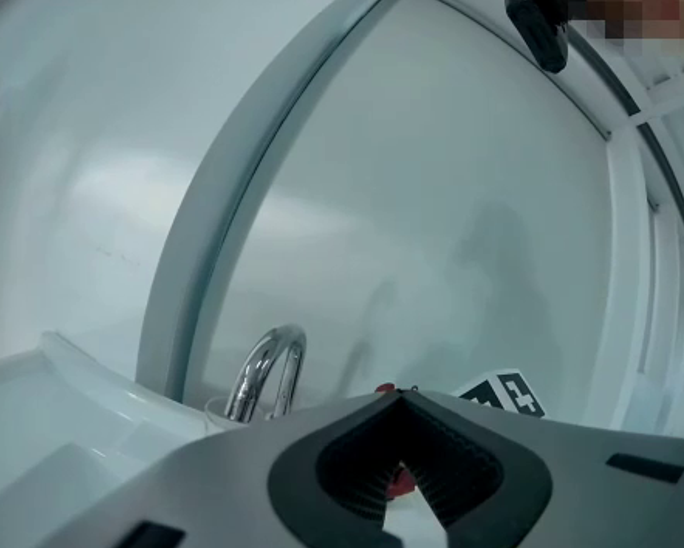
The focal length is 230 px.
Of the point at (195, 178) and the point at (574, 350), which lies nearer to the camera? point at (195, 178)
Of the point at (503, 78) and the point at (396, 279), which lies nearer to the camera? point at (396, 279)
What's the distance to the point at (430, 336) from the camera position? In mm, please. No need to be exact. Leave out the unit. 555
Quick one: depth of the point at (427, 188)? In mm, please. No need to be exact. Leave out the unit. 591
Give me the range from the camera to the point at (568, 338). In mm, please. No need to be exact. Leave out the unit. 621
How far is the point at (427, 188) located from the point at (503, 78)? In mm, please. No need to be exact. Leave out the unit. 781
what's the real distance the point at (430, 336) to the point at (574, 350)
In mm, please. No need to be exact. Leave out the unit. 726
